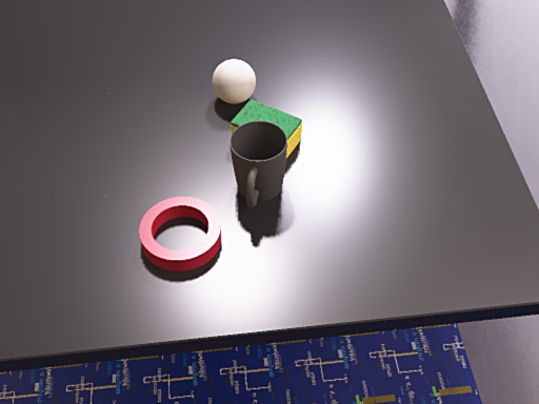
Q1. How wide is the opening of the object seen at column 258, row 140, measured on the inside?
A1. 7.4 cm.

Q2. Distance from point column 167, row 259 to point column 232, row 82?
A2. 31.3 cm.

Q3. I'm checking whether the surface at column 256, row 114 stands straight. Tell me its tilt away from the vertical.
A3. 90 deg.

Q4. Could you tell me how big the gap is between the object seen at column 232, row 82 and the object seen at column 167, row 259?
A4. 19.8 cm.

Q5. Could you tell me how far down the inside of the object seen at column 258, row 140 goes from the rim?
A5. 8.2 cm.

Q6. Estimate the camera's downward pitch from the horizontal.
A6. 49 deg.

